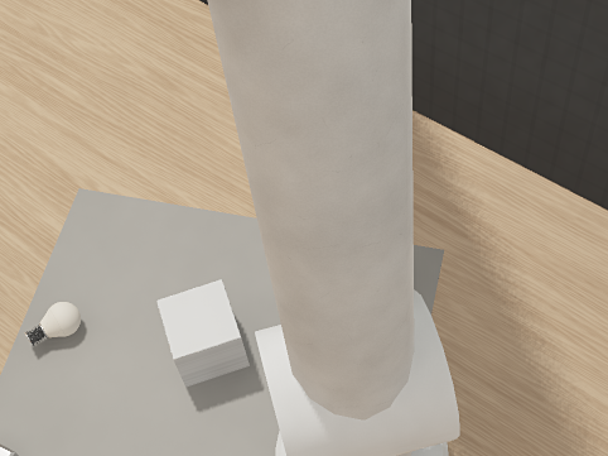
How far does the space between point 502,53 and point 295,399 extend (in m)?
0.56

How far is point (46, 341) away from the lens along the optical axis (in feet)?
2.66

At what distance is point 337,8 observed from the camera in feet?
1.04

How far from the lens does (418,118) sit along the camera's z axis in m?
0.90

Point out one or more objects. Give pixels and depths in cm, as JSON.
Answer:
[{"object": "cube", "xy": [202, 334], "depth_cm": 74.5}, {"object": "bulb", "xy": [56, 322], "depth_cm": 79.0}]

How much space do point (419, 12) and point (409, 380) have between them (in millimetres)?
572

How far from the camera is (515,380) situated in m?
0.76

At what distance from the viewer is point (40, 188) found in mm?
890

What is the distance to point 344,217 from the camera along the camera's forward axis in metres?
0.41

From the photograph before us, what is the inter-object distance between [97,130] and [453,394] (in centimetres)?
47.7

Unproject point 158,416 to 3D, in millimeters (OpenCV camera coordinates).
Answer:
(-110, 142, 770)

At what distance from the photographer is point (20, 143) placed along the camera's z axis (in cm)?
91.8

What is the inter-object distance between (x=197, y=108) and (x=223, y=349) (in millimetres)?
266

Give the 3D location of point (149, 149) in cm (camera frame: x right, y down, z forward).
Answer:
(-13.7, -6.9, 90.3)

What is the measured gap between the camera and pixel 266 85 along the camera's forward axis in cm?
34.7
